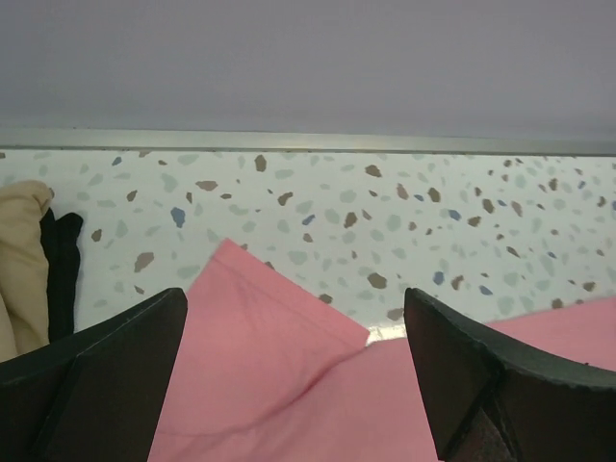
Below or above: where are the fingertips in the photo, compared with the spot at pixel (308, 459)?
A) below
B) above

B

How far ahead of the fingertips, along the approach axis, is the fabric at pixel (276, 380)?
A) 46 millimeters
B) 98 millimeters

A

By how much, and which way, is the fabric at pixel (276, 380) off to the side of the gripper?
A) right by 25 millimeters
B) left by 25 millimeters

B

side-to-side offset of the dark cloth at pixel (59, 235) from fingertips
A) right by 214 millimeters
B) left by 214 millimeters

B

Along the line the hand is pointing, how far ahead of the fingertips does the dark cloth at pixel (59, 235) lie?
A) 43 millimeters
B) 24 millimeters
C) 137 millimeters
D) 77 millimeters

C

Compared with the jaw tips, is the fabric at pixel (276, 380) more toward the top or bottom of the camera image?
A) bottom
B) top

A

